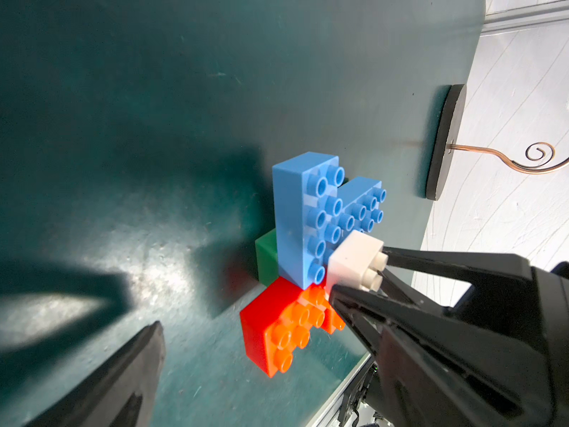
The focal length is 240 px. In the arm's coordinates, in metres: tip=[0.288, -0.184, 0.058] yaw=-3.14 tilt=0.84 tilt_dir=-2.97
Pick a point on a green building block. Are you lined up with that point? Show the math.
Green building block: pixel (267, 252)
Going straight down, the gripper lands at: (205, 287)
Offset right in the picture ≈ 0.036 m
Offset up in the picture ≈ 0.009 m
Picture right, in the arm's axes = (cos(yaw), sin(yaw)) = (cos(-3.14), sin(-3.14)) = (-1.000, -0.002)
Picture up, in the arm's axes = (-sin(yaw), cos(yaw)) = (0.002, -1.000)
Move = offset right × picture right + offset up × picture up = 0.036 × (-1.000, -0.002) + 0.009 × (0.002, -1.000) = (-0.036, -0.009) m
Goal = tip + move = (0.288, -0.184) + (-0.036, -0.009) = (0.252, -0.193) m
Distance to move = √((-0.036)² + (-0.009)²) = 0.037 m
Lined up (within 0.02 m)? 0.037 ≥ 0.02, so no
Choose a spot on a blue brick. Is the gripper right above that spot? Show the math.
Blue brick: pixel (307, 178)
Going straight down, the gripper lands at: (205, 287)
Offset right in the picture ≈ 0.037 m
Offset up in the picture ≈ 0.055 m
Picture right, in the arm's axes = (cos(yaw), sin(yaw)) = (cos(-3.14), sin(-3.14)) = (-1.000, -0.002)
Picture up, in the arm's axes = (-sin(yaw), cos(yaw)) = (0.002, -1.000)
Move = offset right × picture right + offset up × picture up = 0.037 × (-1.000, -0.002) + 0.055 × (0.002, -1.000) = (-0.037, -0.055) m
Goal = tip + move = (0.288, -0.184) + (-0.037, -0.055) = (0.251, -0.239) m
Distance to move = √((-0.037)² + (-0.055)²) = 0.066 m
Lined up (within 0.02 m)? 0.066 ≥ 0.02, so no
